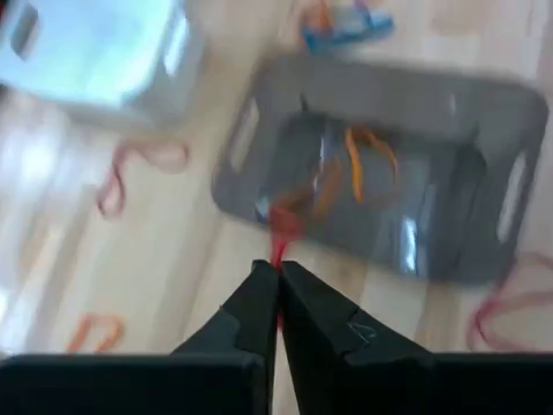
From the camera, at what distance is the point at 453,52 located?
1.147 ft

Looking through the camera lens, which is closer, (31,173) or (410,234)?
(410,234)

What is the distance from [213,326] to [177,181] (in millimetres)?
319

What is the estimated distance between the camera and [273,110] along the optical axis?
0.333 metres

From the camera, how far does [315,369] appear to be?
70mm

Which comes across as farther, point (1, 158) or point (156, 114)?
point (1, 158)

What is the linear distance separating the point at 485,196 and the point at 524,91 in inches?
3.66

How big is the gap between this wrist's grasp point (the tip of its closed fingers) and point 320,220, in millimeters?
224

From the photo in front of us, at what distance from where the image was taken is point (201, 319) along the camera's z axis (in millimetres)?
331

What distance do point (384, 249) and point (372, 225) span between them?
22mm

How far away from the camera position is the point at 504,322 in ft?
0.952

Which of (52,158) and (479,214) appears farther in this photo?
(52,158)

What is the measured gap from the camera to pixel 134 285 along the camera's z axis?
13.79 inches

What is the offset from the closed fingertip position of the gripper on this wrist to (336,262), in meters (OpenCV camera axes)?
(0.050, 0.026, 0.211)

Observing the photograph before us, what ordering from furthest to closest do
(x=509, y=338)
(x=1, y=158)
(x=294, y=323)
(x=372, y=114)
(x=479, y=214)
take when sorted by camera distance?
1. (x=1, y=158)
2. (x=372, y=114)
3. (x=479, y=214)
4. (x=509, y=338)
5. (x=294, y=323)

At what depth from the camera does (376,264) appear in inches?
12.39

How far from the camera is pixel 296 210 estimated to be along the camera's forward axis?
1.100ft

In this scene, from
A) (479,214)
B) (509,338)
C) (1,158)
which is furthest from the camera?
(1,158)

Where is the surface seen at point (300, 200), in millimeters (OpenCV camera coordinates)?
(20, -7, 338)

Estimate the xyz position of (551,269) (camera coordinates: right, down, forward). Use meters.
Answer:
(0.204, 0.046, 0.294)

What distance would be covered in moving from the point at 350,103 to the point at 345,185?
2.77 inches

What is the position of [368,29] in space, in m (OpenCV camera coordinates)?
(0.087, -0.171, 0.368)

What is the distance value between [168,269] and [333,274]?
0.502 feet

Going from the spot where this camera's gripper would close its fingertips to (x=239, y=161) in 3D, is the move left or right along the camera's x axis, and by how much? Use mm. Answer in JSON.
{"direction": "left", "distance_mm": 32}

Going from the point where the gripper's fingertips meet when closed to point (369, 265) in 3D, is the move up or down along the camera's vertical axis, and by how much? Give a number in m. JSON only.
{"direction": "down", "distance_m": 0.028}

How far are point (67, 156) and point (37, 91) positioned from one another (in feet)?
0.243

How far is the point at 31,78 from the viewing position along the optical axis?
393 millimetres
